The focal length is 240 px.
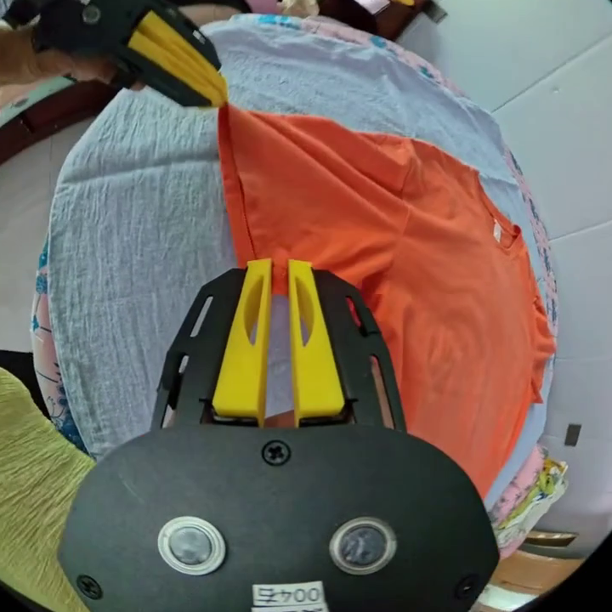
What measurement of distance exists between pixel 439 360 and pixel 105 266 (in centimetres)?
35.9

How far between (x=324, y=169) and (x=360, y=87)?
0.707ft

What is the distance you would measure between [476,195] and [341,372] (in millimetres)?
449

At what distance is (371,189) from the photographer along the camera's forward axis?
233 millimetres

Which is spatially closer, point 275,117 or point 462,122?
point 275,117

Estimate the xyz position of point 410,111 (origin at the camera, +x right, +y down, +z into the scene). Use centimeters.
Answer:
(19.2, -32.4, 30.0)

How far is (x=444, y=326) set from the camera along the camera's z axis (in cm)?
27.4

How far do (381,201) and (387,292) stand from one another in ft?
0.329

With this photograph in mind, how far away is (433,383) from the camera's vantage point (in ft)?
0.862

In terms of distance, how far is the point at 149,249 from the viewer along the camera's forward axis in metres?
0.159

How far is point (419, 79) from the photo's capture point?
0.320m

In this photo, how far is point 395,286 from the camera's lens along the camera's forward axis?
0.791ft

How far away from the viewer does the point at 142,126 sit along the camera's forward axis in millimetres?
150

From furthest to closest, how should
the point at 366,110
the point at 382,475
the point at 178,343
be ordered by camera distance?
the point at 366,110, the point at 178,343, the point at 382,475

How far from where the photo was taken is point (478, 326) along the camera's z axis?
12.05 inches

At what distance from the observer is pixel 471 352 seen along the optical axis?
299mm

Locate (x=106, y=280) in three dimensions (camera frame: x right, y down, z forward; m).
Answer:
(-0.157, -0.015, 0.145)

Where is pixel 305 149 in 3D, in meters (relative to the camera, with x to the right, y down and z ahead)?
(0.002, -0.157, 0.206)

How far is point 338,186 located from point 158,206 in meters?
0.171

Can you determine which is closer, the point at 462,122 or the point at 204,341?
the point at 204,341

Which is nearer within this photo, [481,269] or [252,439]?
[252,439]

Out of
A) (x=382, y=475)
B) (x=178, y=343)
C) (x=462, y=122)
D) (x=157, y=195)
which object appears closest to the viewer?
(x=382, y=475)

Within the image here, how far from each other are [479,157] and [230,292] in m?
0.606
